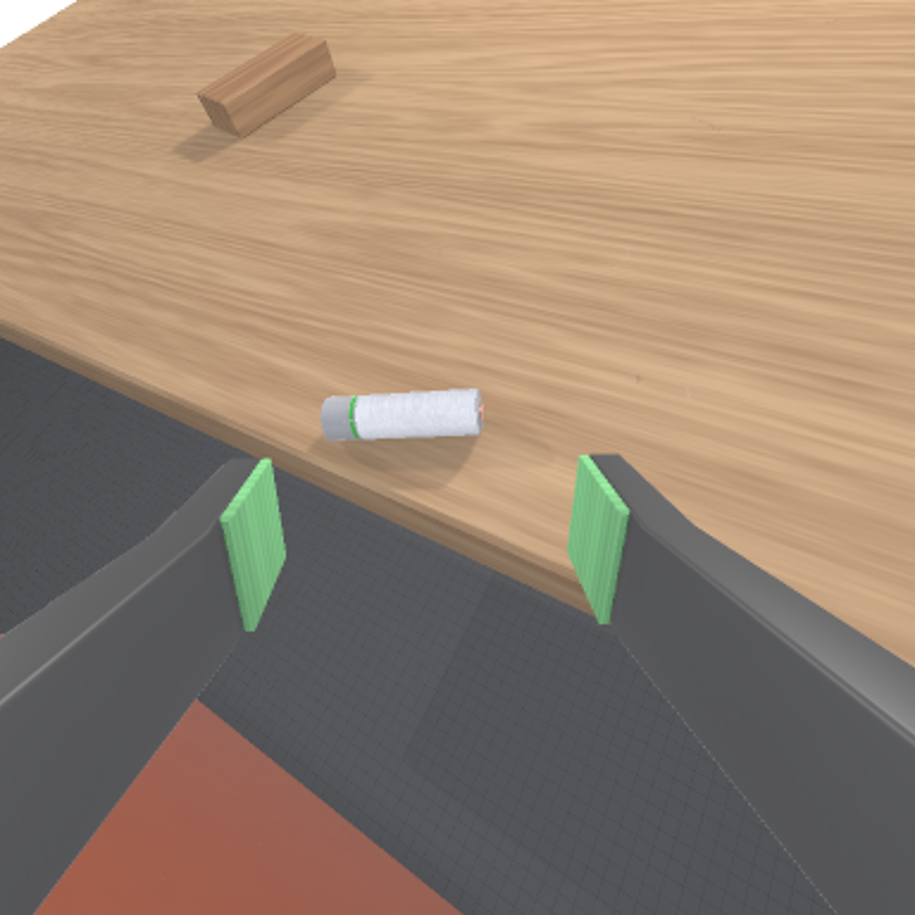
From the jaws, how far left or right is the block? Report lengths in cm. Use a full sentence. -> Centering the tool tip on the block calls for a sideways translation of 9.1 cm to the left.
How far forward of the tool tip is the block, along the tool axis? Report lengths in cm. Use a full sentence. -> Looking down the gripper's axis, the fingertips are behind the block by 27.2 cm.
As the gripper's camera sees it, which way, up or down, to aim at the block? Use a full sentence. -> As shown by the wrist cam, the gripper reaches the block in aim by moving up.
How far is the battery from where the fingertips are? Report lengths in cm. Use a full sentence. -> The straight-line distance between the gripper tips and the battery is 5.4 cm.
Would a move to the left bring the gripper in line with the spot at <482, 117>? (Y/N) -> N
